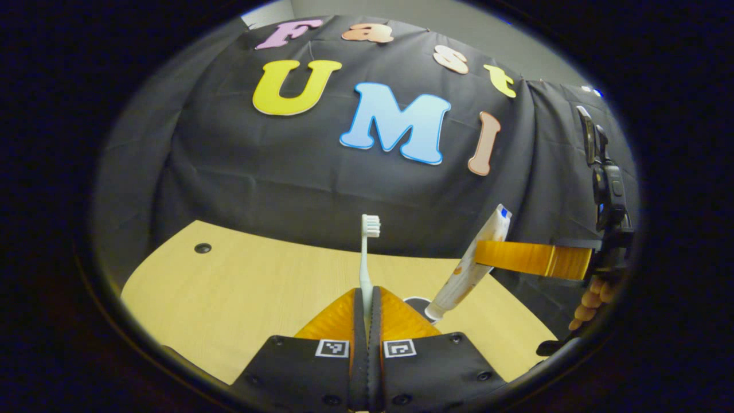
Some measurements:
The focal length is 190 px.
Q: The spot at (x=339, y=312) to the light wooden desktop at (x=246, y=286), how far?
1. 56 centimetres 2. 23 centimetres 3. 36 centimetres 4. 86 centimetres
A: 3
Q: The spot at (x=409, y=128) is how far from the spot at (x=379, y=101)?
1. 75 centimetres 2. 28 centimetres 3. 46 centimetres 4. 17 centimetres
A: 4
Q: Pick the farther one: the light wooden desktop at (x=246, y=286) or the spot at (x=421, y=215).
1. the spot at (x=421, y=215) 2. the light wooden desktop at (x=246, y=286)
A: 1
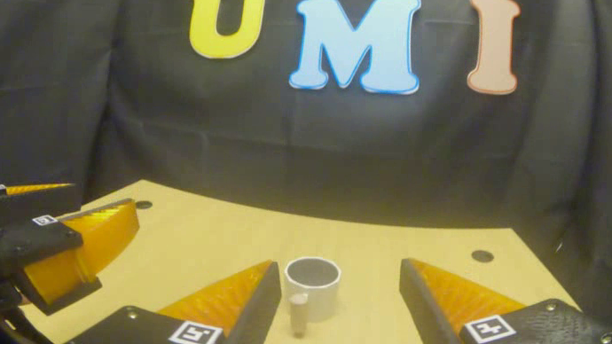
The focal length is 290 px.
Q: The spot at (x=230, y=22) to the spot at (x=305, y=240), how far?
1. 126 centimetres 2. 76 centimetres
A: 2
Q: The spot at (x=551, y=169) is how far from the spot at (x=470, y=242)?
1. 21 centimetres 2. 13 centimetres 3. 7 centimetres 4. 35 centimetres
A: 4
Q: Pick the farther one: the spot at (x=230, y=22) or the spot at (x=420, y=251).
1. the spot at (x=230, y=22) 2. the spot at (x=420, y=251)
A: 1
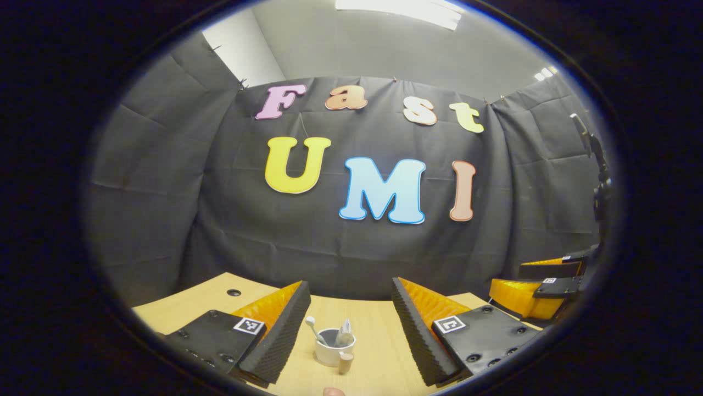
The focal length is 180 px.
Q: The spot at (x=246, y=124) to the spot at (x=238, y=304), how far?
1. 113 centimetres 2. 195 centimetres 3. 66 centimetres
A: 1
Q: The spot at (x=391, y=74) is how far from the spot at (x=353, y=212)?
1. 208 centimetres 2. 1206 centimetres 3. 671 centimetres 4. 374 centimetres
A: 1
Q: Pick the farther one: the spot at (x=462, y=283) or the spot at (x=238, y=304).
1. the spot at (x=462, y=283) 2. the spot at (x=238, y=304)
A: 1
